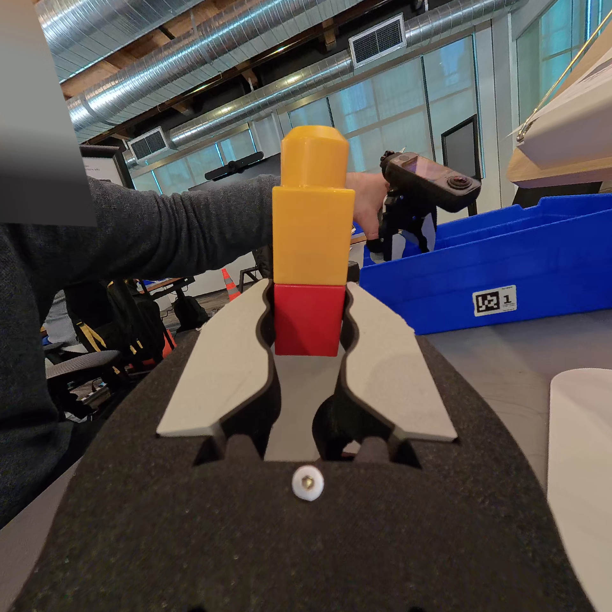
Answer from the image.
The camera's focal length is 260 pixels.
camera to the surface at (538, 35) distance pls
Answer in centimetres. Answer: Estimated at 342.8cm.
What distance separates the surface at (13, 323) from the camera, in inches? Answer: The camera is 10.6in from the surface at (13, 323).
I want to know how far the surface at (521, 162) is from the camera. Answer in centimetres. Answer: Somewhere near 16.7cm.
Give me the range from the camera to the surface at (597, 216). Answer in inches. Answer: It's 8.9in away.
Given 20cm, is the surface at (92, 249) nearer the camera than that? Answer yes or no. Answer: no
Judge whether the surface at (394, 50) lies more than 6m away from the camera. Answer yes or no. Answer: no
